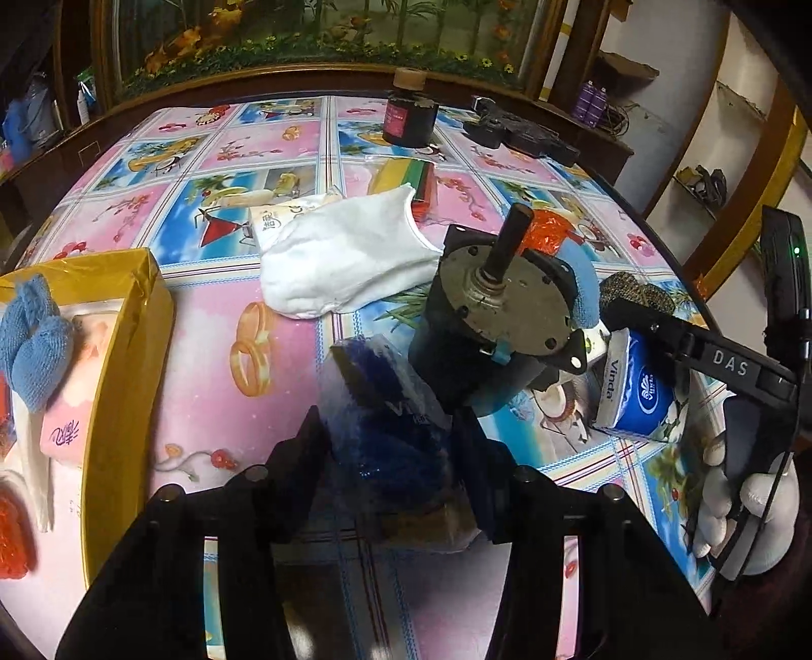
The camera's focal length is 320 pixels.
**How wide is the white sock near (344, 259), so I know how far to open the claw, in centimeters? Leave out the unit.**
5.7

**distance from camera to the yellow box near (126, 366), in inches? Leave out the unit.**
3.7

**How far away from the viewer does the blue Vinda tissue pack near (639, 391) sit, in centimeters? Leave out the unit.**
12.0

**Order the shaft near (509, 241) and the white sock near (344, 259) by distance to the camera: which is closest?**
shaft

